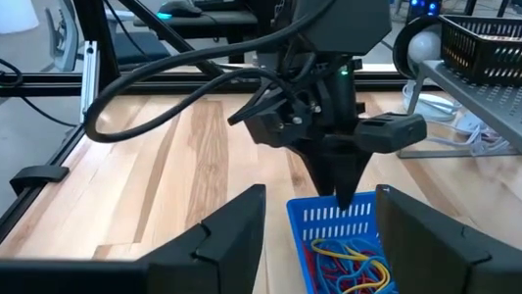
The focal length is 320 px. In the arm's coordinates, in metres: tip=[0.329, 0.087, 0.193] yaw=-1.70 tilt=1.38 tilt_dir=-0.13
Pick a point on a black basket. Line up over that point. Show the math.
Black basket: pixel (510, 52)
Spot straight below the gripper: below the picture
Gap right in the picture ≈ 0.218 m
Gap up in the picture ≈ 0.246 m
Picture right, in the arm's axes = (cos(yaw), sin(yaw)) = (cos(-1.70), sin(-1.70)) = (-0.129, -0.992)
Picture up, in the arm's axes = (-sin(yaw), cos(yaw)) = (0.992, -0.129)
Move = gap right * picture right + gap up * picture up = 0.218 * (-0.129, -0.992) + 0.246 * (0.992, -0.129) = (0.216, -0.248) m
New position = tip + move = (0.329, 0.087) + (0.216, -0.248) = (0.545, -0.161) m
Distance to move = sqrt(0.216^2 + (-0.248)^2) = 0.329 m
Lined up before moving (within 0.02 m)? 0.329 >= 0.02, so no
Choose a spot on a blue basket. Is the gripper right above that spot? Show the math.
Blue basket: pixel (319, 220)
Spot straight below the gripper: below the picture
Gap right in the picture ≈ 0.025 m
Gap up in the picture ≈ 0.162 m
Picture right, in the arm's axes = (cos(yaw), sin(yaw)) = (cos(-1.70), sin(-1.70)) = (-0.129, -0.992)
Picture up, in the arm's axes = (-sin(yaw), cos(yaw)) = (0.992, -0.129)
Move = gap right * picture right + gap up * picture up = 0.025 * (-0.129, -0.992) + 0.162 * (0.992, -0.129) = (0.157, -0.046) m
New position = tip + move = (0.329, 0.087) + (0.157, -0.046) = (0.486, 0.041) m
Distance to move = sqrt(0.157^2 + (-0.046)^2) = 0.164 m
Lined up (within 0.02 m)? 0.164 >= 0.02, so no
